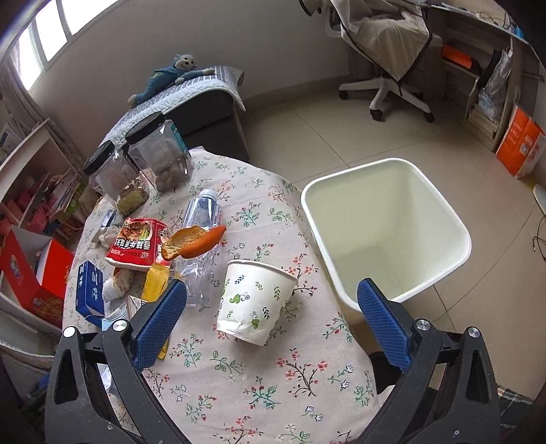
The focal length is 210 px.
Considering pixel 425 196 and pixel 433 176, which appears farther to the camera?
pixel 433 176

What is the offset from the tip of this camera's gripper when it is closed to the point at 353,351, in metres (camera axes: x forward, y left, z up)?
(0.050, -0.082, -0.097)

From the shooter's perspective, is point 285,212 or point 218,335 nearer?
point 218,335

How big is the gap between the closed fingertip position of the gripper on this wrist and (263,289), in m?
0.072

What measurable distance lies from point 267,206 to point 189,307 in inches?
7.37

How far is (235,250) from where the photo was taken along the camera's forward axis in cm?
28.9

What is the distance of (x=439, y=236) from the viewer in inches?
10.81

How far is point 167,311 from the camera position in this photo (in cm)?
8.6

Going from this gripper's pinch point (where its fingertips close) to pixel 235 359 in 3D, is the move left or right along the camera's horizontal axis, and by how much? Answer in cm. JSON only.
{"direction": "left", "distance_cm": 4.4}

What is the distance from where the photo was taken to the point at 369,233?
0.459 m

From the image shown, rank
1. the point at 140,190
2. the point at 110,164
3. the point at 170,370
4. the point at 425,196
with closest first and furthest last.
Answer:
1. the point at 170,370
2. the point at 425,196
3. the point at 110,164
4. the point at 140,190

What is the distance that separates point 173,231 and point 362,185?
1.125 ft

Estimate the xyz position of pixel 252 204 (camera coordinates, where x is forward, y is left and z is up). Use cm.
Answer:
(33.3, 3.4, 3.1)

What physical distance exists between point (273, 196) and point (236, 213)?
0.210 ft

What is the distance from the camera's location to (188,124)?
0.587m

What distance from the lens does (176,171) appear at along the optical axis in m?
0.395

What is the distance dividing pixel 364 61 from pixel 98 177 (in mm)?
1461

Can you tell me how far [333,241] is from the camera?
17.80 inches

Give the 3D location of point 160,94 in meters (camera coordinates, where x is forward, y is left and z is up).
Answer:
(0.664, 0.473, 0.539)

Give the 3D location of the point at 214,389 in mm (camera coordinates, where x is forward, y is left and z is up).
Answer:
(182, 69, -193)

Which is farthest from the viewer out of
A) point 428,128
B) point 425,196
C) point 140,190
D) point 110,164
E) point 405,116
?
point 405,116

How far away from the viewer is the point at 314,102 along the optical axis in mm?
1077

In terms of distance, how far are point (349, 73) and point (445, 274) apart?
145.6 cm

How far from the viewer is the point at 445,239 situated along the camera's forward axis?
10.13 inches

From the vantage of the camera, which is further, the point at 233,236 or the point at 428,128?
the point at 428,128

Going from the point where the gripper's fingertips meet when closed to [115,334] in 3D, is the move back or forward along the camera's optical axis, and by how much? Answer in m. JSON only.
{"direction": "back", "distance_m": 0.074}

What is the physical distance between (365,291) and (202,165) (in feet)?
1.411
